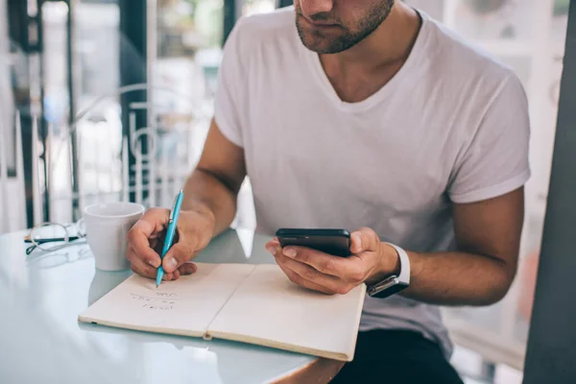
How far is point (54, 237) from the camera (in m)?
1.046
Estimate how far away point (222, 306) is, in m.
0.722
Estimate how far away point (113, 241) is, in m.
0.874
